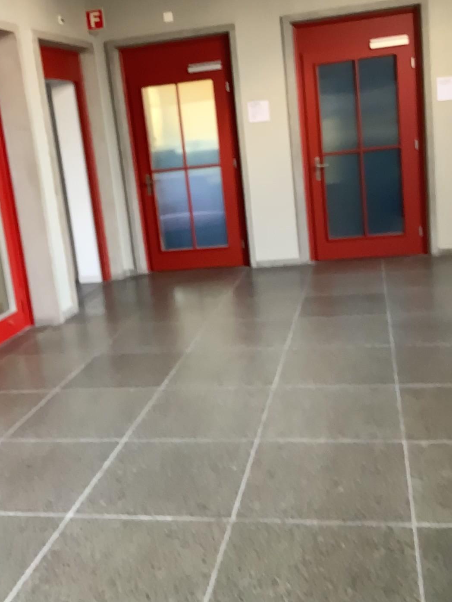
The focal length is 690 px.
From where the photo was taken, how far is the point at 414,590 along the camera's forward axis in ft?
7.58

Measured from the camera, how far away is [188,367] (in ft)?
14.7

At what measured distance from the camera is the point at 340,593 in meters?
2.32

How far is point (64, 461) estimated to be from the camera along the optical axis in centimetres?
340

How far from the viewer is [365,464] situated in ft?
10.2

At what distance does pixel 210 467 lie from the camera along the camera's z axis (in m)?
3.21

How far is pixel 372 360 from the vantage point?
4316 mm

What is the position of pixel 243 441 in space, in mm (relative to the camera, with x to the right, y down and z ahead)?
(82, 683, 3426)

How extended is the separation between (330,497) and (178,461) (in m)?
0.77

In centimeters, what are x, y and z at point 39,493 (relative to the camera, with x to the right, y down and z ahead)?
(-83, 85, 313)

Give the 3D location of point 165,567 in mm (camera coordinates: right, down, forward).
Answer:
(-217, 948, 2530)

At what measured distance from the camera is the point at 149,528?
2.78 m

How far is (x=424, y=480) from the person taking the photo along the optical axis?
9.67ft
